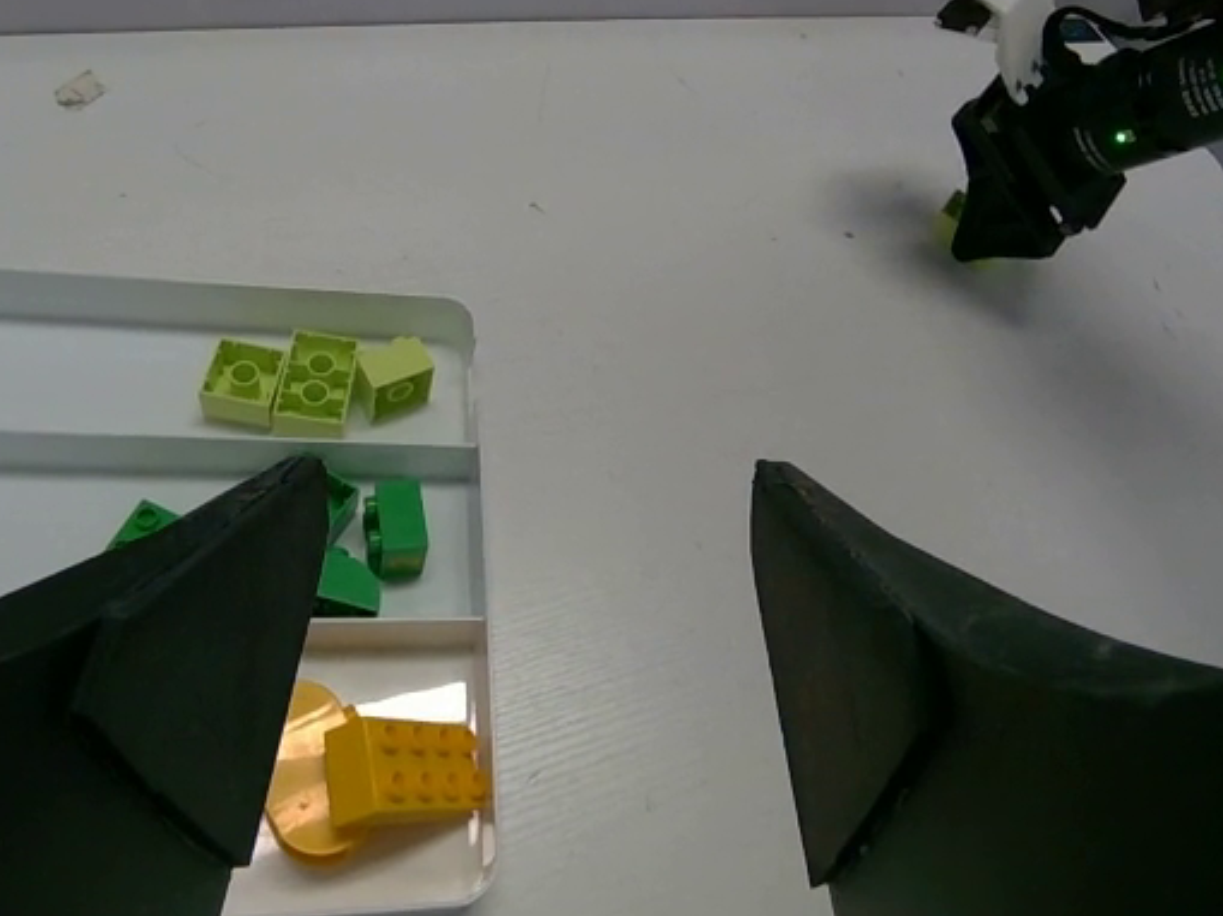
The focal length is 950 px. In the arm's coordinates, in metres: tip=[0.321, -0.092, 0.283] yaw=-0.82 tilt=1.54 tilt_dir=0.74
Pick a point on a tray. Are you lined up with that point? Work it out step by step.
Tray: at (154, 296)
Spot straight below the gripper: (404, 807)
Gap right in the picture ≈ -0.142 m
Gap up in the picture ≈ 0.221 m
Picture right, in the arm's axes = (cos(yaw), sin(yaw)) = (cos(-0.82), sin(-0.82)) = (0.682, -0.731)
Picture up, in the arm's axes = (-sin(yaw), cos(yaw)) = (0.731, 0.682)
Move = gap right × picture right + gap up × picture up = -0.142 × (0.682, -0.731) + 0.221 × (0.731, 0.682) = (0.065, 0.255) m
Goal = tip + move = (0.321, -0.092) + (0.065, 0.255) = (0.386, 0.163) m
Distance to move = √(0.065² + 0.255²) = 0.263 m
Lined up (within 0.02 m)? 0.263 ≥ 0.02, so no
